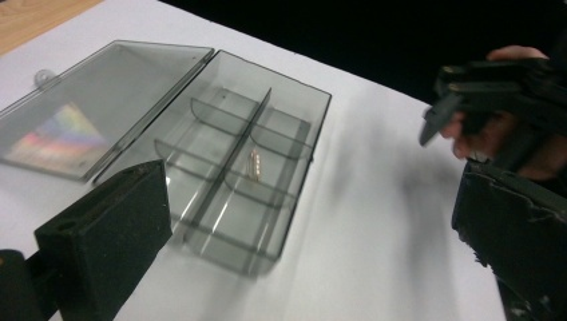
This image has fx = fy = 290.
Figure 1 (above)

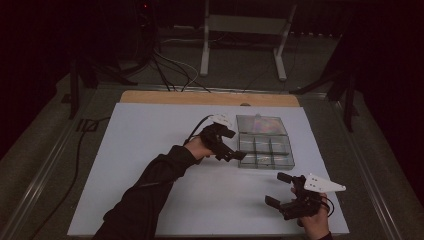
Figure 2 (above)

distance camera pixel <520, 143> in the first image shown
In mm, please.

238 mm

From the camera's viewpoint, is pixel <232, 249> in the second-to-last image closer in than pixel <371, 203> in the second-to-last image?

Yes

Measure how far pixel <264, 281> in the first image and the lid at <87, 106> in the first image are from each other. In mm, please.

222 mm

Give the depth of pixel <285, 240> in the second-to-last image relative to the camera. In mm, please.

187 mm

